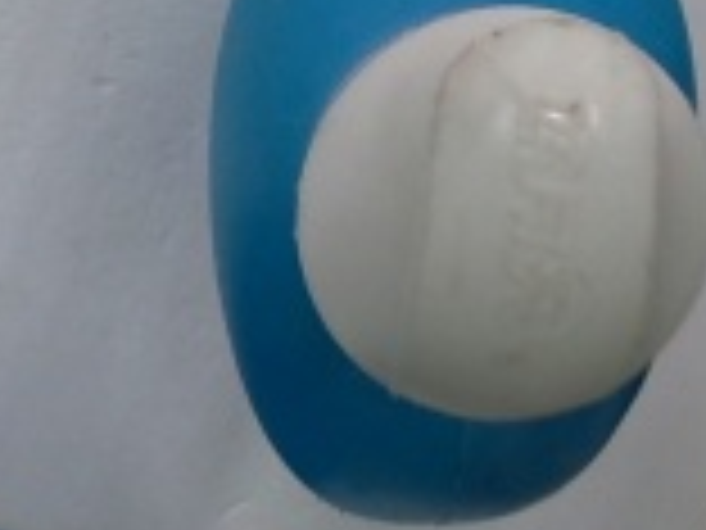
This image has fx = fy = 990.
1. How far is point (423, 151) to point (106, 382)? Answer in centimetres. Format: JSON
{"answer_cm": 22.3}
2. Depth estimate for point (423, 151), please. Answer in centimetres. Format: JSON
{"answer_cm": 6.9}
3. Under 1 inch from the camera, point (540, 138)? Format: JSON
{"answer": false}
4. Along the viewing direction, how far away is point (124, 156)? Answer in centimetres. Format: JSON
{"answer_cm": 26.0}
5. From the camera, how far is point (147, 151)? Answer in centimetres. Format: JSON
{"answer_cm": 26.0}
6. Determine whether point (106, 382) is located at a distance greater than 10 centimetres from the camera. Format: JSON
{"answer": true}
